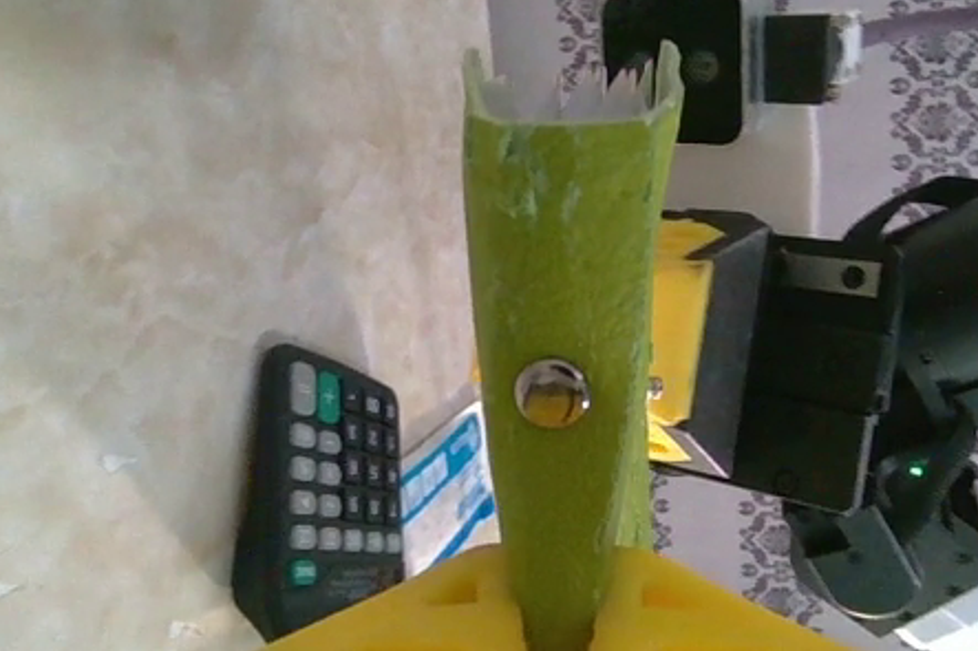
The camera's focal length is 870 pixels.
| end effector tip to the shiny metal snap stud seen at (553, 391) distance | 3.6 cm |
